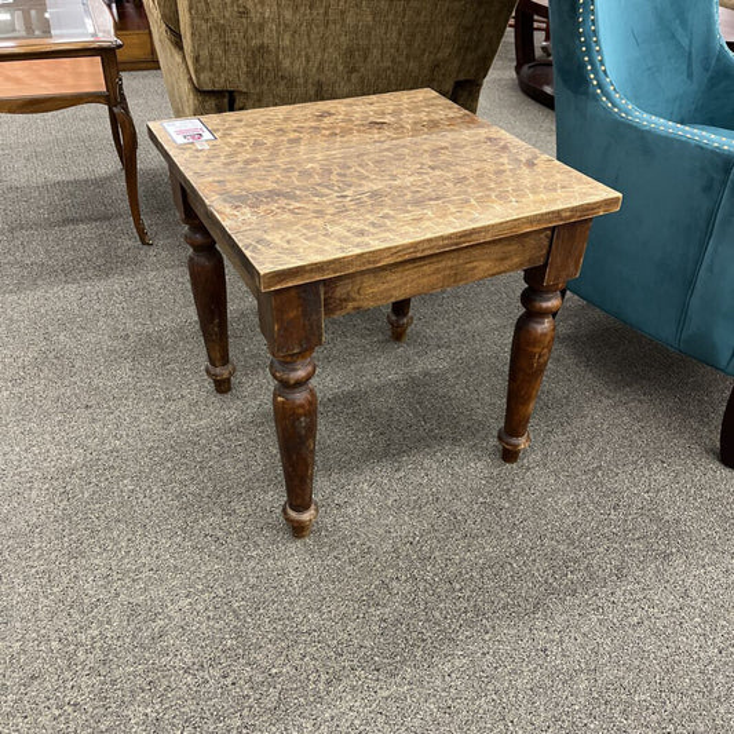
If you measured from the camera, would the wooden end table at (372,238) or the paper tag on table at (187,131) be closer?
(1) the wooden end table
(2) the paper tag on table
(1) the wooden end table
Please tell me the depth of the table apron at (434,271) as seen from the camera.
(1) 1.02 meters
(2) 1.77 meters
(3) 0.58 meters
(2) 1.77 meters
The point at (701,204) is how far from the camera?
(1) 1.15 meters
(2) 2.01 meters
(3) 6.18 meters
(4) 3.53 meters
(2) 2.01 meters
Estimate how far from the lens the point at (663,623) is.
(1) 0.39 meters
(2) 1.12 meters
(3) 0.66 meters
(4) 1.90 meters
(4) 1.90 meters
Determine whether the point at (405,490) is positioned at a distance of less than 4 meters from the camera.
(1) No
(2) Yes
(2) Yes
